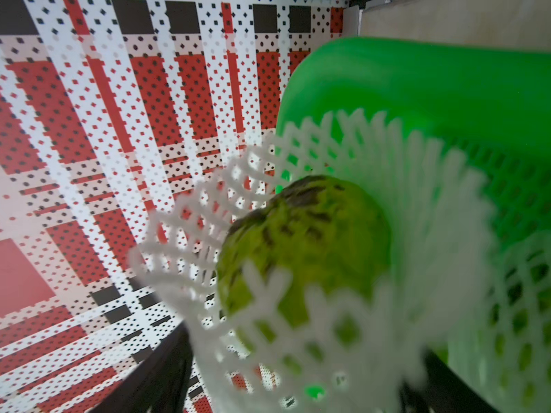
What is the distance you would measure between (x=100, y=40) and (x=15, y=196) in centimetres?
13.3

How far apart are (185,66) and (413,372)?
0.243 meters

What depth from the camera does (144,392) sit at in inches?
2.68

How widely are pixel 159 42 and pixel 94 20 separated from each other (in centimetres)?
4.1

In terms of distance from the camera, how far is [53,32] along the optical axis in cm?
16.4

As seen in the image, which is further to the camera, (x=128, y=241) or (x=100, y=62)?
(x=128, y=241)

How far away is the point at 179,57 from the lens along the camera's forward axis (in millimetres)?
199

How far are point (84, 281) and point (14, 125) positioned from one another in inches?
5.72

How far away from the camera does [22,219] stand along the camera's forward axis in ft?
0.659

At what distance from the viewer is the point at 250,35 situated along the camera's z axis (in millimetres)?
212

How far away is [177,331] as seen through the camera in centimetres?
8.9

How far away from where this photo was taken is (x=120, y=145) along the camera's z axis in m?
0.210

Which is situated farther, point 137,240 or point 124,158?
point 137,240

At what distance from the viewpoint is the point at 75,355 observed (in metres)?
0.274

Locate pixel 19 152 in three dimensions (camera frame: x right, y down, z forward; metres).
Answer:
(-0.194, -0.038, 0.183)

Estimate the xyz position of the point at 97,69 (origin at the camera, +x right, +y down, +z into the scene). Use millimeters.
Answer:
(-136, -98, 181)

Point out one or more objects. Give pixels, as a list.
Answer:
- custard apple (302, 246)

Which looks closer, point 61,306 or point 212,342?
point 212,342
